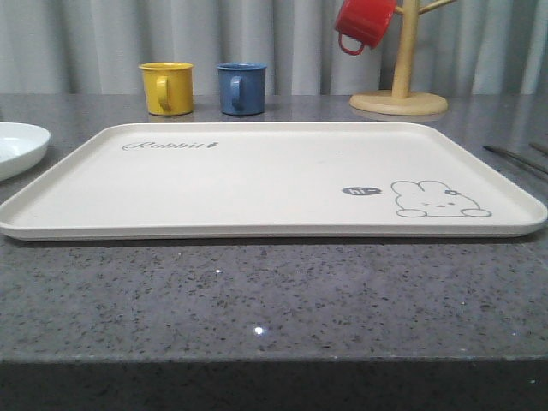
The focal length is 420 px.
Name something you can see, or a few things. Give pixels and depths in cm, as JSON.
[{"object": "grey curtain", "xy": [467, 47], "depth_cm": 81.1}, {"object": "blue enamel mug", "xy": [242, 85], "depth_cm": 59.1}, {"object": "cream rabbit serving tray", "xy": [465, 192], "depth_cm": 34.6}, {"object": "wooden mug tree stand", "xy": [401, 100], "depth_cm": 66.7}, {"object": "red enamel mug", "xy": [369, 22], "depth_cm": 60.9}]
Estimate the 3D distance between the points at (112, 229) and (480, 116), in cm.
73.7
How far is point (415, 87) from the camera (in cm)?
77.3
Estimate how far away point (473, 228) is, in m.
0.267
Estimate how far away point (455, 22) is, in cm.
79.4
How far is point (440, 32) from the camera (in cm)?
78.1
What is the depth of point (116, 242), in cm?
27.3
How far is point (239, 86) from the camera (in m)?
0.580
